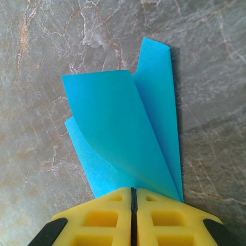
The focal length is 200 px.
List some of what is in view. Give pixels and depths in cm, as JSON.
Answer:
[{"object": "grey marbled bench", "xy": [236, 102], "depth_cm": 5.2}, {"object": "cyan-blue paper", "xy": [124, 133], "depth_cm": 7.3}]

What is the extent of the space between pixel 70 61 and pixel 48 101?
0.039m

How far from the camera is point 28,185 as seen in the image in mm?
212

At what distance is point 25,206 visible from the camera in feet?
0.807

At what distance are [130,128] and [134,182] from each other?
28mm

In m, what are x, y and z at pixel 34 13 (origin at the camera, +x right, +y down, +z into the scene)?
(-0.048, -0.059, 0.110)

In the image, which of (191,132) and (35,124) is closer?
(191,132)

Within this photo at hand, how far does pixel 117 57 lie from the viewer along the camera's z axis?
0.078 metres

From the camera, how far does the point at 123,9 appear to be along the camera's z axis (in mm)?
69

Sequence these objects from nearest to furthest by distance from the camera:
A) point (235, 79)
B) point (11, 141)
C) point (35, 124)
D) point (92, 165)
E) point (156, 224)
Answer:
point (235, 79) → point (156, 224) → point (92, 165) → point (35, 124) → point (11, 141)

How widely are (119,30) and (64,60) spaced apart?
0.042 meters

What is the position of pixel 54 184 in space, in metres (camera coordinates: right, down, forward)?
(-0.054, 0.048, 0.161)

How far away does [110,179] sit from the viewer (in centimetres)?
10.0

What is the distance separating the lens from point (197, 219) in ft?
0.205

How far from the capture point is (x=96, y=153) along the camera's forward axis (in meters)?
0.104

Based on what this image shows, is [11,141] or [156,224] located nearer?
[156,224]

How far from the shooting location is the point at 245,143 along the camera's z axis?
5.4 centimetres
